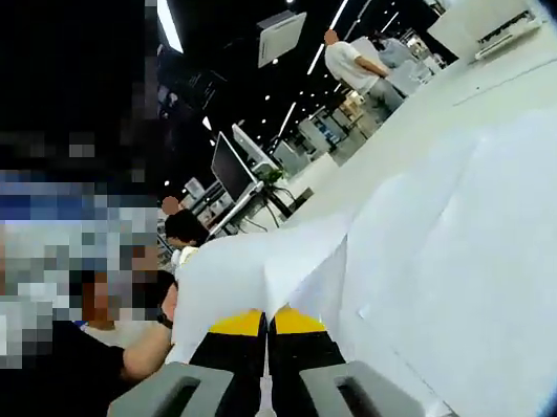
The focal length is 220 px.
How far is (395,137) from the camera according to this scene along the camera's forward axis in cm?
44.8

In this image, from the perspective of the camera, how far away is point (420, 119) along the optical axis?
39.1cm

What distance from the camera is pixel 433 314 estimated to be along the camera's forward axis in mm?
84

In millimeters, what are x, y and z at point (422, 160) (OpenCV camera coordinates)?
(191, -63, 243)

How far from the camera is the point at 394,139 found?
0.446m

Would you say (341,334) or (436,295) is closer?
(436,295)

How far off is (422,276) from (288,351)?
0.324 feet

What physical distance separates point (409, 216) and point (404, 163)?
150 millimetres

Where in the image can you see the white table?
[475,82]

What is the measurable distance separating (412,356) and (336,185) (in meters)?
0.497

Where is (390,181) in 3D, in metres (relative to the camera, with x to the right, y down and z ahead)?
(0.159, -0.038, 0.282)

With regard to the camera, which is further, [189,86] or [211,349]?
[189,86]

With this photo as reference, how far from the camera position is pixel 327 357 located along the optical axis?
64 millimetres

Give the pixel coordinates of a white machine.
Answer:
[486, 8]

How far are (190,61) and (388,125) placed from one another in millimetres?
751

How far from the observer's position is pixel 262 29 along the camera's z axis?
2217 mm

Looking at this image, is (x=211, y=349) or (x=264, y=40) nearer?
(x=211, y=349)

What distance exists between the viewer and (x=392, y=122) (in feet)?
2.080

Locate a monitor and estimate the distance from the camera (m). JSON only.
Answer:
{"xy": [234, 166], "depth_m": 0.820}

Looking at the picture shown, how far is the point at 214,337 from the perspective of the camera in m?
0.077

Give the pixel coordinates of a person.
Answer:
[56,374]
